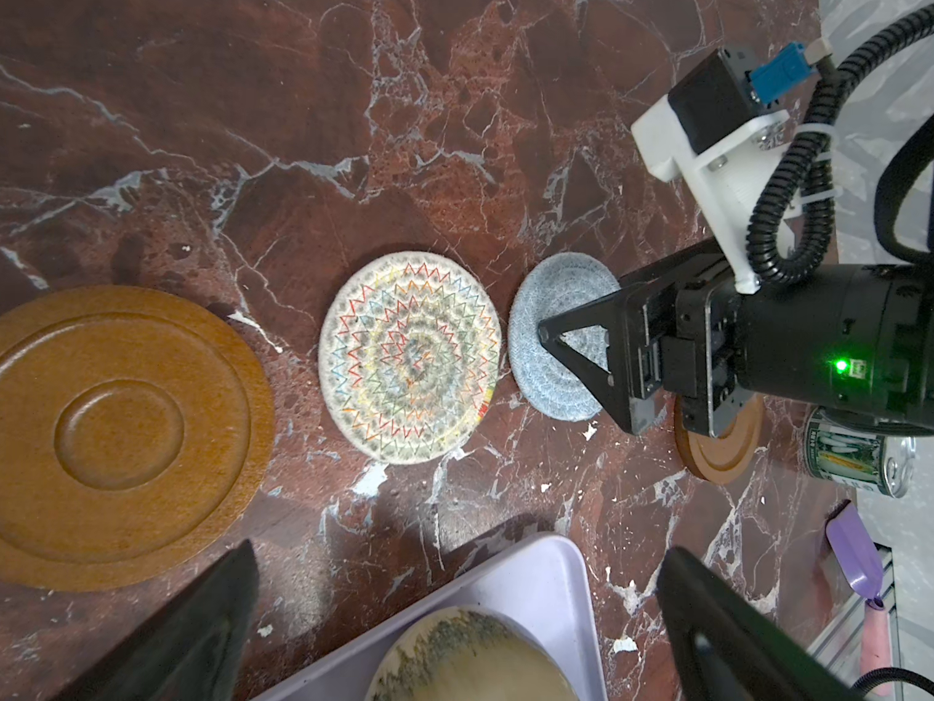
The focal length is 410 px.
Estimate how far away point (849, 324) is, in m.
0.155
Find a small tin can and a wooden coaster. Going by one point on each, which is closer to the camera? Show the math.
Small tin can: at (866, 461), depth ≈ 39.1 cm
Wooden coaster: at (95, 440), depth ≈ 16.0 cm
Depths: 16.0 < 39.1
Closer: wooden coaster
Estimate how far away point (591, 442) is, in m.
0.293
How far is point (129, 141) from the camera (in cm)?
17.0
